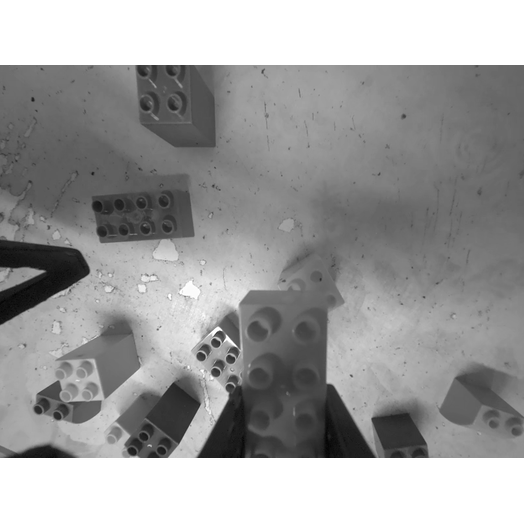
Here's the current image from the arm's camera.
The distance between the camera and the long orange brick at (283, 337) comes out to 75 mm.
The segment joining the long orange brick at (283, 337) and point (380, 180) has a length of 142 mm.
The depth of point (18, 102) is 193 mm.
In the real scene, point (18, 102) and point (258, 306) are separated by 256 mm, point to point.
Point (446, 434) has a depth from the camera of 174 mm.
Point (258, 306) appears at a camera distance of 76 mm.
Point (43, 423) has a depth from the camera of 231 mm.
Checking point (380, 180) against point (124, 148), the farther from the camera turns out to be point (124, 148).
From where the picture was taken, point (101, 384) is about 168 mm away.
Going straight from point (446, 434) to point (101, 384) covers 282 mm.
